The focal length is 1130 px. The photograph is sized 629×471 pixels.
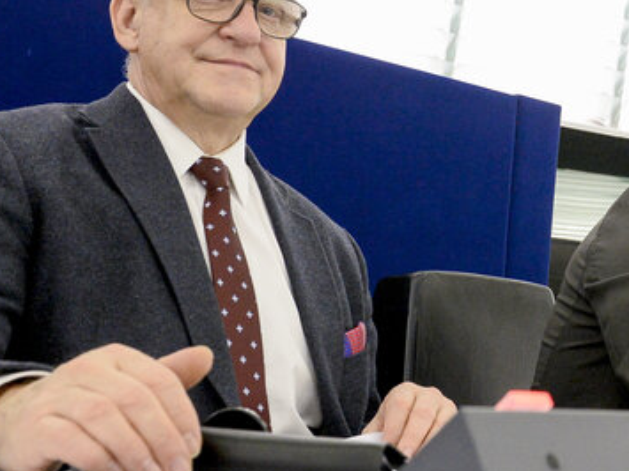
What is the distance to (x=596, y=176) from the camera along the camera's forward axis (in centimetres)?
740

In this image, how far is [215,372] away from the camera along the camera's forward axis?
3.86 feet

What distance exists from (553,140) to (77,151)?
1457mm

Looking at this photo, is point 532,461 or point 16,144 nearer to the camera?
point 532,461

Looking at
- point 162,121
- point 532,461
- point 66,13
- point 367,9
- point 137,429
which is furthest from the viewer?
point 367,9

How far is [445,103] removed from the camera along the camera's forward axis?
2297 mm

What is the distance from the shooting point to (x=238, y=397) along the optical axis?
1.21 metres

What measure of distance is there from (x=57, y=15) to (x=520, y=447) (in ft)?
4.69

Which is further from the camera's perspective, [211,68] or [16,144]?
[211,68]

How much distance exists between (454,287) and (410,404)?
729 mm

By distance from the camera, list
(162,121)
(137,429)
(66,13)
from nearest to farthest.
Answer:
1. (137,429)
2. (162,121)
3. (66,13)

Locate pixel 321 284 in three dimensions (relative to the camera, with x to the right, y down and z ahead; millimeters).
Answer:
(10, 64, 1504)

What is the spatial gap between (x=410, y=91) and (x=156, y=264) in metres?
1.13

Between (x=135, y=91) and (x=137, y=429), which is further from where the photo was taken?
(x=135, y=91)

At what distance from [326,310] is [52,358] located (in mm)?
431

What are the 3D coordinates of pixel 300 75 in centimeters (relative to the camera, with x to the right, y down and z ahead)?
(-3, -30, 209)

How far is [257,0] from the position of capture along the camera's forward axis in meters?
1.50

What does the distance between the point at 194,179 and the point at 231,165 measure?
0.35 ft

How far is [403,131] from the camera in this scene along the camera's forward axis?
7.33 feet

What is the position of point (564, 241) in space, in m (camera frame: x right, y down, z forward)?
(0.80, 0.02, 3.56)

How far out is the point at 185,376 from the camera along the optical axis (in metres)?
0.75

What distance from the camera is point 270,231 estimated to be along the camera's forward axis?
1.51 m

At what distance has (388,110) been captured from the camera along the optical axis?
221 cm
